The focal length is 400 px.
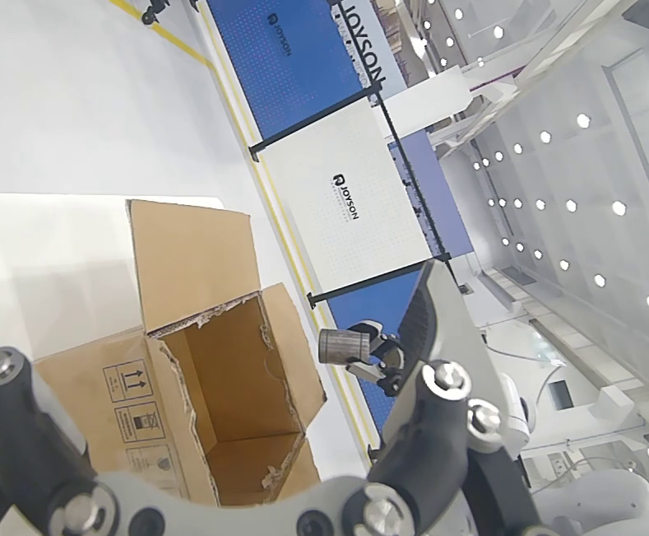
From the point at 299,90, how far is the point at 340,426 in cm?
273.9

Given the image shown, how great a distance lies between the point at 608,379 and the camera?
6.30 metres

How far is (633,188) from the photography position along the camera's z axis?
535.0 cm

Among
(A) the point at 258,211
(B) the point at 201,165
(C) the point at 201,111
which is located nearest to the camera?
(B) the point at 201,165

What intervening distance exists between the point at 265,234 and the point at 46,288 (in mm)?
2613

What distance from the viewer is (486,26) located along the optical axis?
234.36 inches

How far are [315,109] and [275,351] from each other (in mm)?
2916

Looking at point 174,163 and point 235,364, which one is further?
point 174,163

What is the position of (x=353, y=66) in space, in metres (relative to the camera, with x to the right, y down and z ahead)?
(0.228, -1.547, 3.066)

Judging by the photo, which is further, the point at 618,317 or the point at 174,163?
the point at 618,317

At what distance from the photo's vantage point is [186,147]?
222.7cm

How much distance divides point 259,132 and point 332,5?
113.9cm

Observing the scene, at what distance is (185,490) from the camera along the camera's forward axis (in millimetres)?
317

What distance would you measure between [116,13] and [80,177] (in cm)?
126.6

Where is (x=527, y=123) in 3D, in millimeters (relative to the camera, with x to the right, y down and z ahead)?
(3066, -2200, 6599)

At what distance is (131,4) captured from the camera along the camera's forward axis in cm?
211.5

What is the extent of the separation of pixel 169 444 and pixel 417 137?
4589 millimetres

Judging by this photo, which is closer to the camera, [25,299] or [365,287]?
[25,299]

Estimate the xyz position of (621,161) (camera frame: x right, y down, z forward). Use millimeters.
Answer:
(3533, -1278, 5339)

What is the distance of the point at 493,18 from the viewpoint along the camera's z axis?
18.791ft

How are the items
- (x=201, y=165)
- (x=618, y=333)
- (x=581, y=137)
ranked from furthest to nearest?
1. (x=618, y=333)
2. (x=581, y=137)
3. (x=201, y=165)

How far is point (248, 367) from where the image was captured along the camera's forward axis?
0.63 m

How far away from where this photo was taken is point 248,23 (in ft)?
10.34
